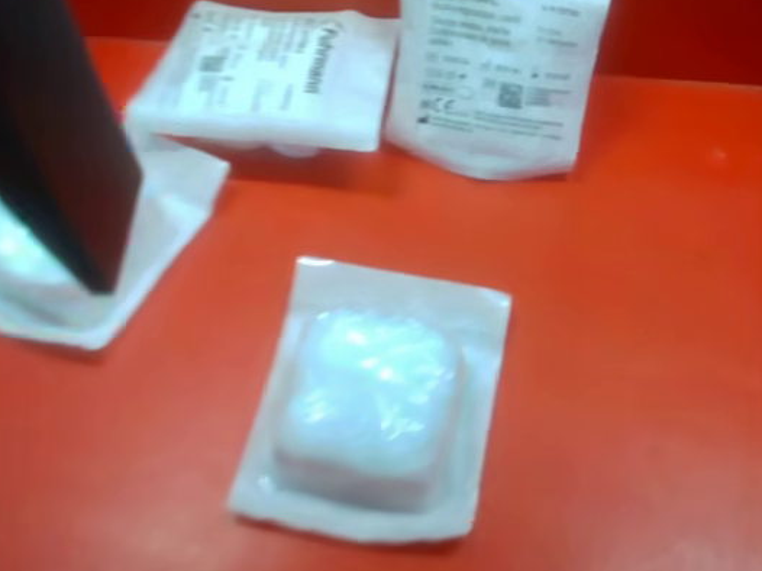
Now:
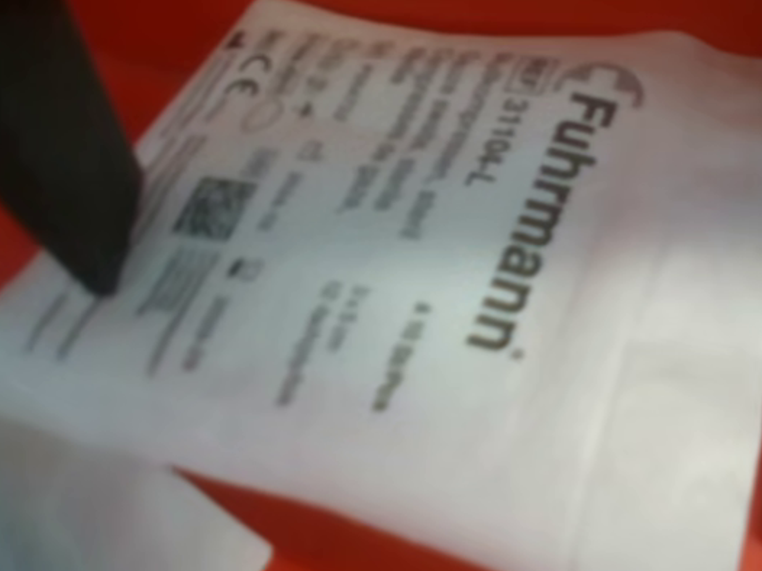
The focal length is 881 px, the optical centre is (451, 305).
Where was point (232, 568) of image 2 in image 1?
[216, 176]
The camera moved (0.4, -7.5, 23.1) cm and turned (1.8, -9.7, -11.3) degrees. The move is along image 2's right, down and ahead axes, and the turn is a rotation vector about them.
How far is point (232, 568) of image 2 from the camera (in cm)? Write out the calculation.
Same point in image 1: (216, 176)
Lens distortion: small
With the camera's turn undone = (216, 176) rotated by (-1.8, 9.7, 11.3) degrees = (396, 179)
Parallax in y = 179 - 568 = -389 px
Pixels from centre = 179 - 305 = -126 px
Depth = (focal length * move down - pixels from centre * move ahead) / parallax = (881 * (-7.5) - (-126) * 23.1) / (-389) = (-6607.5 - (-2910.6)) / (-389) = -3696.9 / (-389) = 9.5 cm
